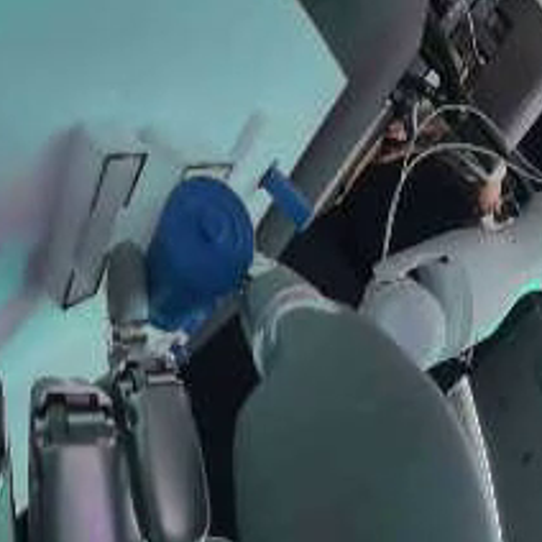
Of the spot at [290, 31] and the spot at [126, 85], the camera is farther from the spot at [290, 31].
Of the spot at [3, 249] and the spot at [182, 136], the camera is farther from the spot at [182, 136].
Of the spot at [402, 308] and the spot at [223, 116], the camera is farther from the spot at [402, 308].
The range from the camera to the spot at [164, 126] is 5.0 inches.
Going straight from the spot at [182, 136] to the spot at [402, 308] covers 10.8 inches.
